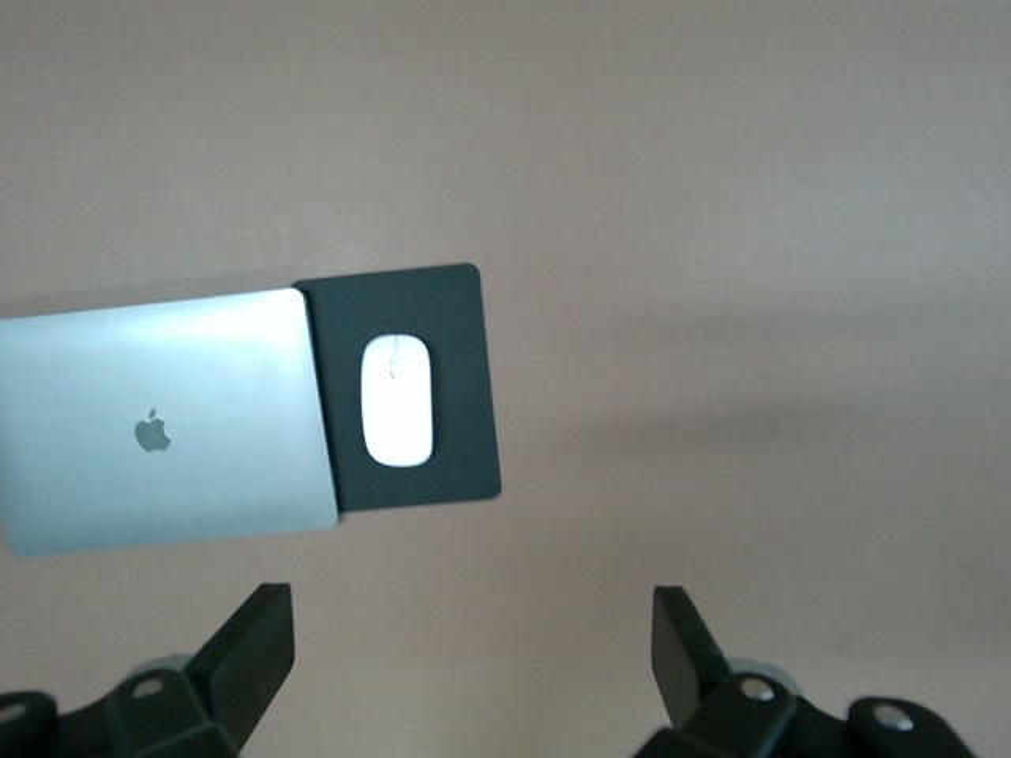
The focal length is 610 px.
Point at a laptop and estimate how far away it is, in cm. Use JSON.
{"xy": [163, 422], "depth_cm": 52.3}
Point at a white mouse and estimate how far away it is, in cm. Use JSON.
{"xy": [395, 359], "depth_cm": 51.3}
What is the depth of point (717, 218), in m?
0.510
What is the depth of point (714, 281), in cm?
51.8
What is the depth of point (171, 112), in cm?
49.6
